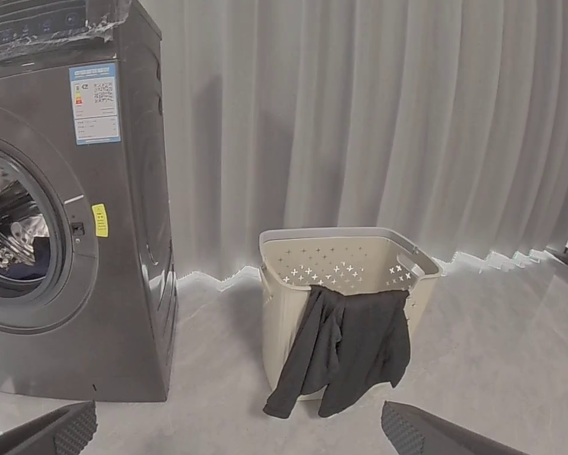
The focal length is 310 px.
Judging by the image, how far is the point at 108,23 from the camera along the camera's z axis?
1.045ft

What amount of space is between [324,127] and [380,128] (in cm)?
20.9

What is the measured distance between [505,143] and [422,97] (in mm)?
535

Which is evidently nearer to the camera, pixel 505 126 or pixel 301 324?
pixel 301 324

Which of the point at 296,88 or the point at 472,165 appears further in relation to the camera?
the point at 472,165

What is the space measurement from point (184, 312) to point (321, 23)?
1047mm

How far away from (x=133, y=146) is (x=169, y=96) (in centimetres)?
54.4

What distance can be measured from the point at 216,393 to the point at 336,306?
1.327ft

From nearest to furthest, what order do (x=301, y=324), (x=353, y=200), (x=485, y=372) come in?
(x=301, y=324) < (x=485, y=372) < (x=353, y=200)

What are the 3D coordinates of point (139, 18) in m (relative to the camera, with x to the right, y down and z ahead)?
(-0.229, -0.361, 0.431)

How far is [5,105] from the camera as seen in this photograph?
0.322m

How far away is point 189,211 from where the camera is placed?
106.9cm

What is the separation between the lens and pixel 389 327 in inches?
23.32

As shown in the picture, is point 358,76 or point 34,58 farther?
point 358,76

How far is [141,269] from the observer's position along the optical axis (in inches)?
18.94

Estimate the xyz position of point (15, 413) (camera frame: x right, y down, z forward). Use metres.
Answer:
(-0.645, 0.458, 0.494)

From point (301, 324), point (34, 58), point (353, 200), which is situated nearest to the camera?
point (34, 58)

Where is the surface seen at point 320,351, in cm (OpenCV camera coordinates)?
(7.1, 22.6, 54.3)

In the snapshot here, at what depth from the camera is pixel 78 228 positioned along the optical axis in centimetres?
43.1

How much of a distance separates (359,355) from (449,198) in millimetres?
982

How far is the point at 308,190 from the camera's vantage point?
1095mm

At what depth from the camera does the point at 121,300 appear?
49.0cm

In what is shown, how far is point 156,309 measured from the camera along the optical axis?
58.3 cm
